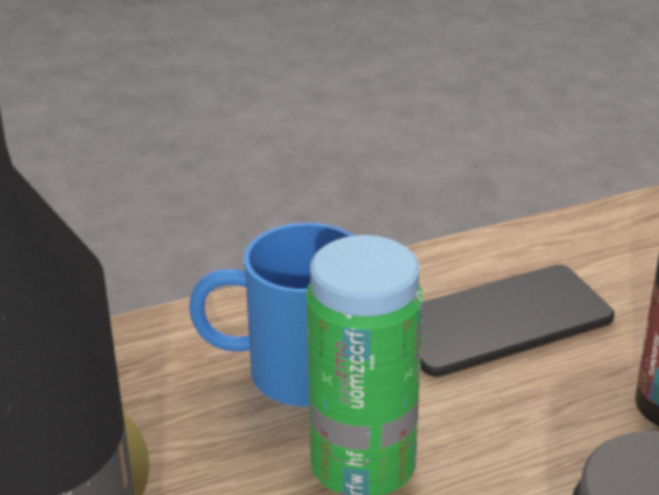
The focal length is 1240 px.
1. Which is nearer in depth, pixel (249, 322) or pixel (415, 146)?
pixel (249, 322)
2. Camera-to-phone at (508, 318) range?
85.2 centimetres
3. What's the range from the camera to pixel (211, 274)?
78.0 centimetres
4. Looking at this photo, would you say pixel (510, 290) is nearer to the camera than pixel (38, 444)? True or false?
false
